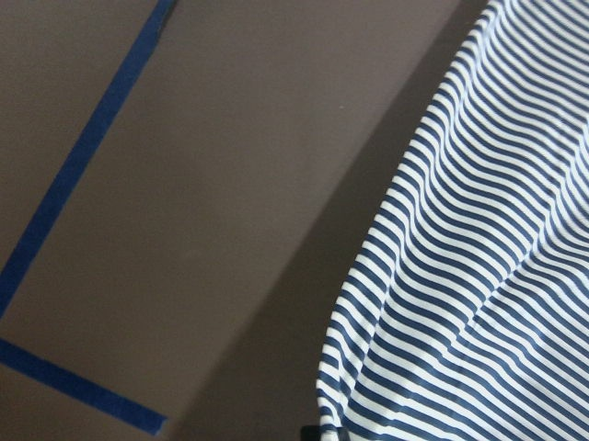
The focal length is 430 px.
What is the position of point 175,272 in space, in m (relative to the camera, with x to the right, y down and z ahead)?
(-0.055, 0.023, 0.198)

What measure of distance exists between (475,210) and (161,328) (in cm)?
16.1

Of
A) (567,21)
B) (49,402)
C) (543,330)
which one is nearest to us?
(49,402)

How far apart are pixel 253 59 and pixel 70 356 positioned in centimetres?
16.2

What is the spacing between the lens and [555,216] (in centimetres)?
22.1

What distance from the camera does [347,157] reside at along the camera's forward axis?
0.209m

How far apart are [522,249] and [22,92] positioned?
0.253m

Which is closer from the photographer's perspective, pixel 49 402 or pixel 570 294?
pixel 49 402

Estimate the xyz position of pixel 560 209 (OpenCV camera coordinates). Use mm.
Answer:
(138, -7, 222)

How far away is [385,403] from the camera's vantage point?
18.8 cm

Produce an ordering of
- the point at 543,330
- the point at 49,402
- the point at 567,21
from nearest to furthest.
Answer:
1. the point at 49,402
2. the point at 543,330
3. the point at 567,21

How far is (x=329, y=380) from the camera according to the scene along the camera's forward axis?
179 millimetres

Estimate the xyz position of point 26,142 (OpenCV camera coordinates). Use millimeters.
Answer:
(-124, -37, 198)

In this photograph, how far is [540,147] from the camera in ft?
0.734

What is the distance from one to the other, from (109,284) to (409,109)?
16.6 cm

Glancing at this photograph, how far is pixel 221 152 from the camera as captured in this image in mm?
205

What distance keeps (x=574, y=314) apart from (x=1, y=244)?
277 millimetres

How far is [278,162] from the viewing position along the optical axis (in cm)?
20.6

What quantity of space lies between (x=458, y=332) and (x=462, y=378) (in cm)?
2.1

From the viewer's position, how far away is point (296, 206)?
0.673 ft

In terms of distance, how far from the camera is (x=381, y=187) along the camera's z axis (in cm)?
20.9

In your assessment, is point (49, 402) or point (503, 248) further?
point (503, 248)

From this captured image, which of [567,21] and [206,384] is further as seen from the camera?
[567,21]
